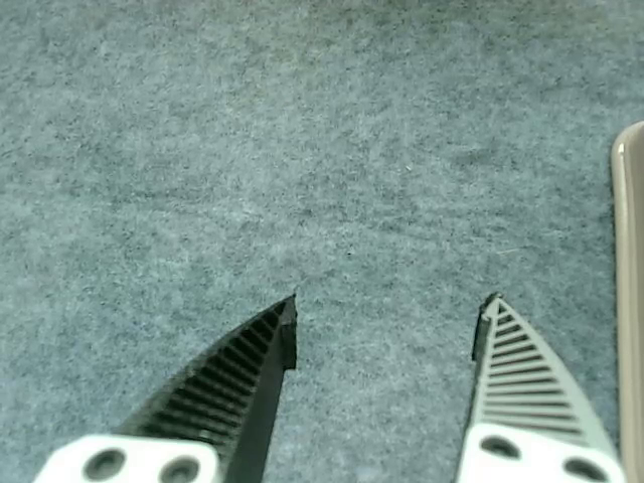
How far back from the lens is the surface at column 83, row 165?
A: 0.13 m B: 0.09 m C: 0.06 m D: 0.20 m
D: 0.20 m
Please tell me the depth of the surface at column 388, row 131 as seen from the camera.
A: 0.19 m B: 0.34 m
A: 0.19 m
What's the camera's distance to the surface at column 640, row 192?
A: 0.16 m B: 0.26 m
A: 0.16 m
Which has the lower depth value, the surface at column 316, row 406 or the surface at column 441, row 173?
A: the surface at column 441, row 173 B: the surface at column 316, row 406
B: the surface at column 316, row 406
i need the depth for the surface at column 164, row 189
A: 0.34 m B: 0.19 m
B: 0.19 m
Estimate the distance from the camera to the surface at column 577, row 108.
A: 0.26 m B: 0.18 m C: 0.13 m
B: 0.18 m
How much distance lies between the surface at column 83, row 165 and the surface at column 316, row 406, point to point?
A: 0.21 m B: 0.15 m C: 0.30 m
B: 0.15 m
